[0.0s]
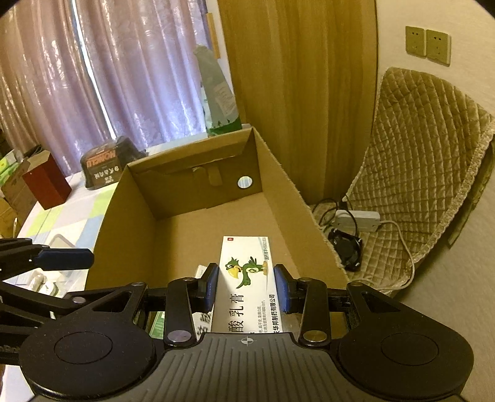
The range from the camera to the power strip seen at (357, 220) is 68 cm.
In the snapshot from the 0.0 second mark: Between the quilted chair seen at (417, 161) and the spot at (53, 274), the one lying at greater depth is the quilted chair seen at (417, 161).
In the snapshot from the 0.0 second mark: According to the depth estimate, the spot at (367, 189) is 73 cm from the camera.
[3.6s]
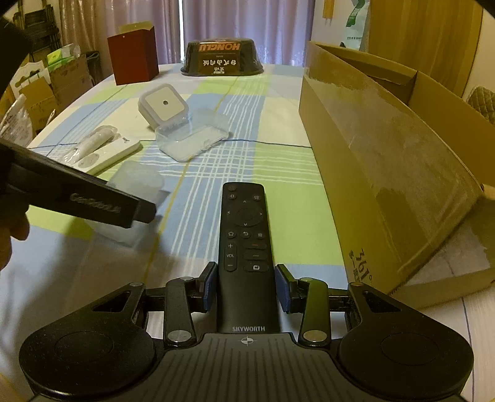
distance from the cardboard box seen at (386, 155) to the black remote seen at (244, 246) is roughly 11 cm
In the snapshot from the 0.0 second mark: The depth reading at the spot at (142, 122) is 137 cm.
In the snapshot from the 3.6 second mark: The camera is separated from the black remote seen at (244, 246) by 15 cm.
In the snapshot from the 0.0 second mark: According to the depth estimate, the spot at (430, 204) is 44 cm from the camera.
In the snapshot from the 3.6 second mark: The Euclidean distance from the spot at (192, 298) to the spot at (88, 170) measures 24 cm.
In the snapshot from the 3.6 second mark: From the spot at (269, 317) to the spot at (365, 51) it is 57 cm.
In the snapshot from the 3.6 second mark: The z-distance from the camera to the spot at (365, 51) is 38 cm.
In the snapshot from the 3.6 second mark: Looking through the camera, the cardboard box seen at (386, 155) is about 11 cm away.
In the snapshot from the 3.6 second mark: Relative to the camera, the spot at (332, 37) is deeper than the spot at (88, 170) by 48 cm.
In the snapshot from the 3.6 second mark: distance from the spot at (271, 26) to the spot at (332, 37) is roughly 58 cm
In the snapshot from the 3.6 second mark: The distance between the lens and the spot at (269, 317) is 12 cm.
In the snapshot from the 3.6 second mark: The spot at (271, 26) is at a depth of 107 cm.
